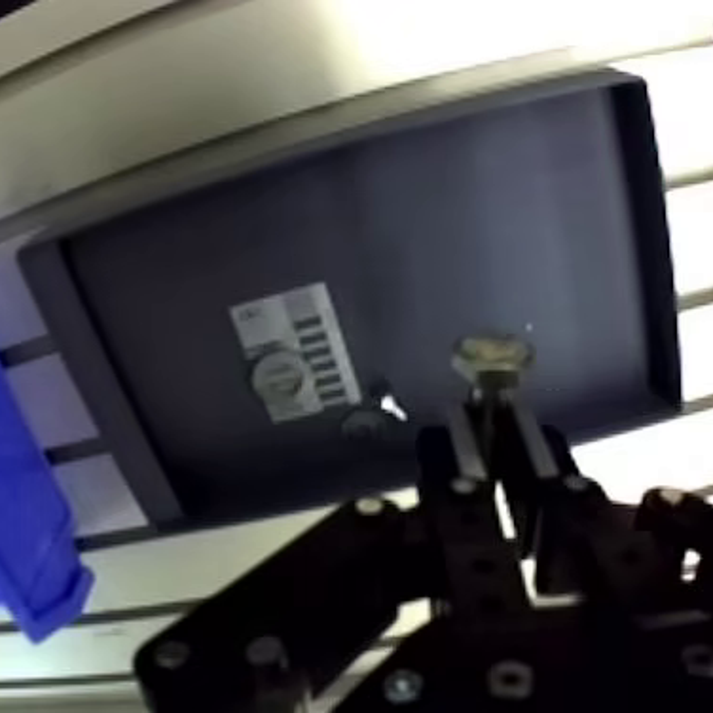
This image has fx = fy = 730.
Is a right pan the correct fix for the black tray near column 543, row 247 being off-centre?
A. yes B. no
A
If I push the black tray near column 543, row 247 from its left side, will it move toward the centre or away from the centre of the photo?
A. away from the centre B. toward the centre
A
